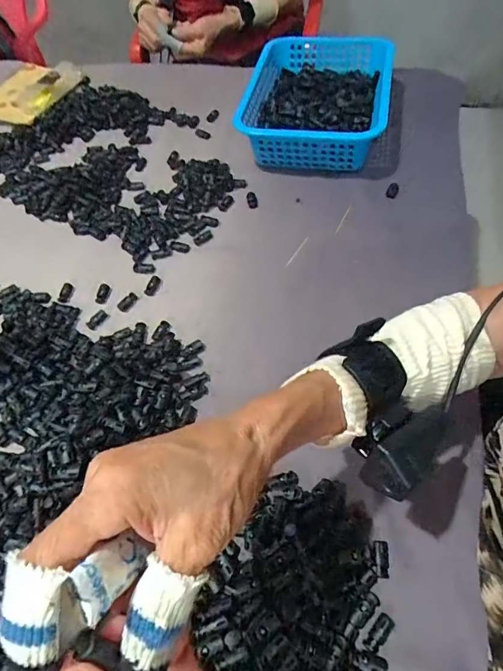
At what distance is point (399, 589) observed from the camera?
346mm

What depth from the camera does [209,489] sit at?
0.18 metres

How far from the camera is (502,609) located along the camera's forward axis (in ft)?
1.00

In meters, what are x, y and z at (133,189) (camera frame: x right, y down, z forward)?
(-0.188, -0.234, 0.680)

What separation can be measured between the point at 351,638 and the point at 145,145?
0.75 meters

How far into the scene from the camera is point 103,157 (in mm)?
714

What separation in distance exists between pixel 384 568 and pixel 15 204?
2.385 feet

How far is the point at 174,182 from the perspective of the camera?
670mm

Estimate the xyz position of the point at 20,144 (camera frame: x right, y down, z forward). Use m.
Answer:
(-0.416, -0.345, 0.774)

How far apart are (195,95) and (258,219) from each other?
0.47m

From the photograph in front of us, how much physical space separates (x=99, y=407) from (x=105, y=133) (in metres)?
0.57

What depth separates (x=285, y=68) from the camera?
0.77 meters

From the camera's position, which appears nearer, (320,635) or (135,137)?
(320,635)

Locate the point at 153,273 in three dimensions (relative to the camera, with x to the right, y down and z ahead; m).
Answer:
(-0.131, -0.083, 0.571)

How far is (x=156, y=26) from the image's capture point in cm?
85.9

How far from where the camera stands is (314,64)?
76.2cm

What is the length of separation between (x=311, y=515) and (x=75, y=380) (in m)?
0.28

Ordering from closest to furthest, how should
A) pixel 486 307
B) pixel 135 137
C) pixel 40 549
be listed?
pixel 40 549
pixel 486 307
pixel 135 137

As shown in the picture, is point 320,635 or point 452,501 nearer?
point 320,635

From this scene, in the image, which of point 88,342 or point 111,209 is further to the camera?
point 111,209

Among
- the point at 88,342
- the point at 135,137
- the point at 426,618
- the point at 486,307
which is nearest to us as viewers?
the point at 486,307

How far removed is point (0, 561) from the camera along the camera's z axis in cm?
38.8

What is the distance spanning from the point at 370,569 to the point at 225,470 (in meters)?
0.24
